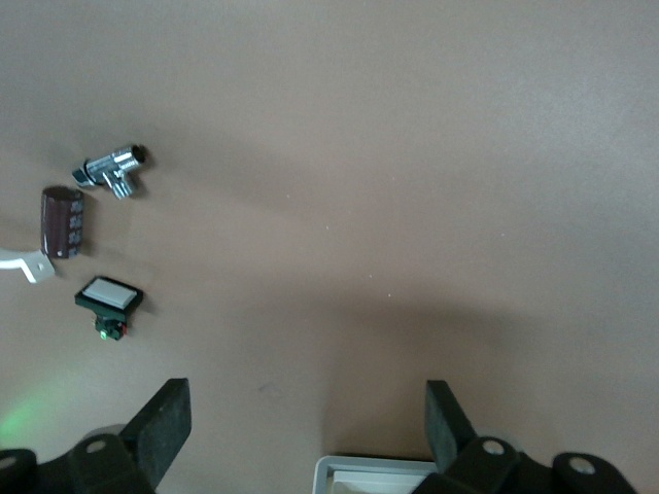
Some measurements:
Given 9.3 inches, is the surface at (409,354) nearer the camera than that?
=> No
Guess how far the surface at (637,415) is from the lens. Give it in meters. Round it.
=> 0.39 meters
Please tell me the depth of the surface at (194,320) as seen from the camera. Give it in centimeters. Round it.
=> 40 centimeters
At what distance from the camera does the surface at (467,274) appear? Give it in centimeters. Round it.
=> 35 centimeters
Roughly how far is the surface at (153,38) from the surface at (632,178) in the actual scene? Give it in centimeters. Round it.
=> 38 centimeters
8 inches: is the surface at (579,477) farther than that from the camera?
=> No
